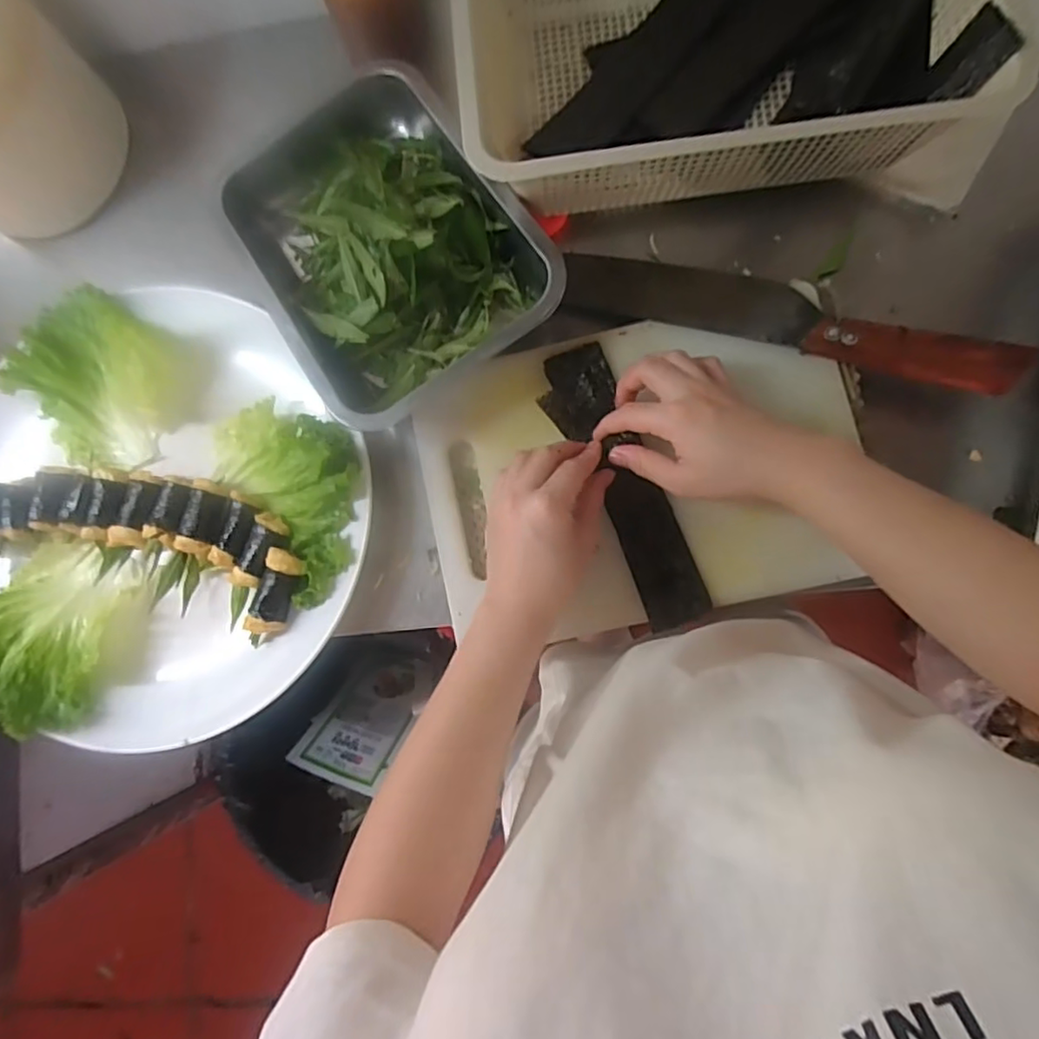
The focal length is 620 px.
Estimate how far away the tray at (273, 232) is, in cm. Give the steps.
Edge pixels: (295, 124), (473, 368)
Real size ≈ 22.6 cm
Size in pixels = sqrt((473 - 295)^2 + (368 - 124)^2) = 302 px
Distance = focal length * real size / size in pixels = 620 * 22.6 / 302 = 46.4 cm
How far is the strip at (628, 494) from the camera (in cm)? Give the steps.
Edge pixels: (560, 352), (679, 626)
Real size ≈ 21.4 cm
Size in pixels = sqrt((679 - 560)^2 + (626 - 352)^2) = 299 px
Distance = focal length * real size / size in pixels = 620 * 21.4 / 299 = 44.4 cm
